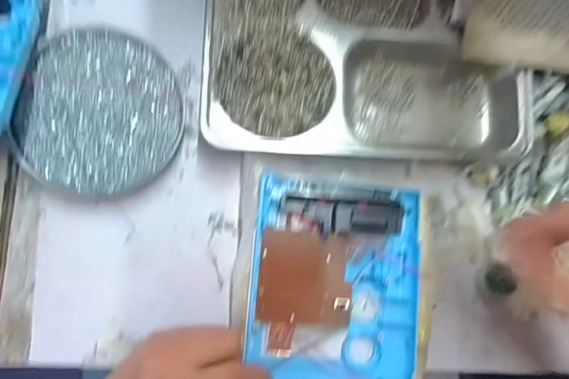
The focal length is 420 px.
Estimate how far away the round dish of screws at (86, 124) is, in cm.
34.7
